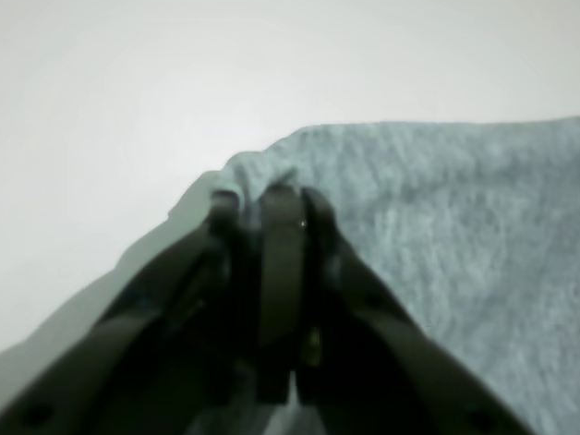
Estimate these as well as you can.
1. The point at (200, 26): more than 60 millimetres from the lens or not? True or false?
True.
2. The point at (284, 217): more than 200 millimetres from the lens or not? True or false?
False.
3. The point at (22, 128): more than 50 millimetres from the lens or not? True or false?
True.
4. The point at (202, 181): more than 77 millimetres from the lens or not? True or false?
True.
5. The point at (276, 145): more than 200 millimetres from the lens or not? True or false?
False.
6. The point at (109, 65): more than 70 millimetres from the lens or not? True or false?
True.
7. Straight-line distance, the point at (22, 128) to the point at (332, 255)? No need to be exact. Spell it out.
Eighty-three millimetres.
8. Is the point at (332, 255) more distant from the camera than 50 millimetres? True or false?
True.
